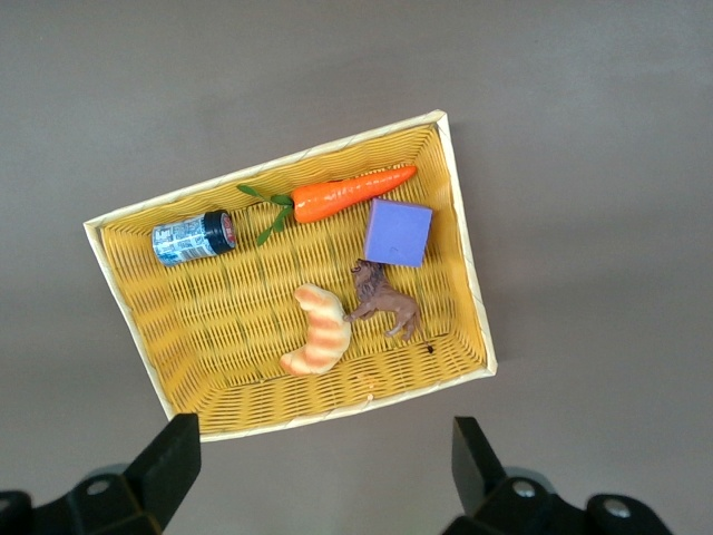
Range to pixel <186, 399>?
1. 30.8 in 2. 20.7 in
2.
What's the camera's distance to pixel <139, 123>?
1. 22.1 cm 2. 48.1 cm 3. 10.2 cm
2.
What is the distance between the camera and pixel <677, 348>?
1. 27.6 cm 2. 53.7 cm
2.
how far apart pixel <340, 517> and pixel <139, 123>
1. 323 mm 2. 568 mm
2.
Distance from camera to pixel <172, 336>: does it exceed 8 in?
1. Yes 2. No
1.
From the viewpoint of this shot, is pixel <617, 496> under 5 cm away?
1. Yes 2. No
2.
